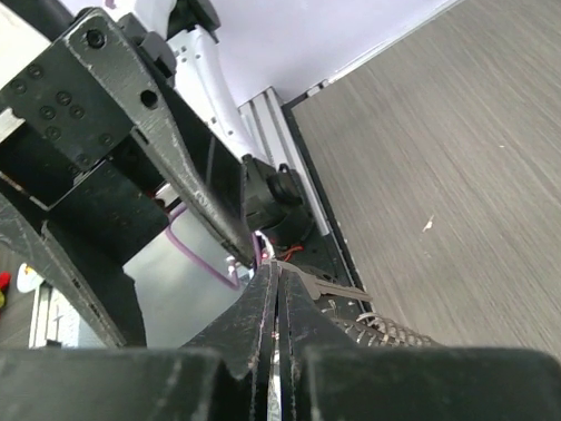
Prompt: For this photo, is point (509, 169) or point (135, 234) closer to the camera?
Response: point (135, 234)

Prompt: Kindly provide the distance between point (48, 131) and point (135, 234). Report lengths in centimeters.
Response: 6.5

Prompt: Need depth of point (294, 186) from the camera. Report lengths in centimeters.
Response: 50.7

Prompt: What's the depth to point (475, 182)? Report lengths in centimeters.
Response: 49.9

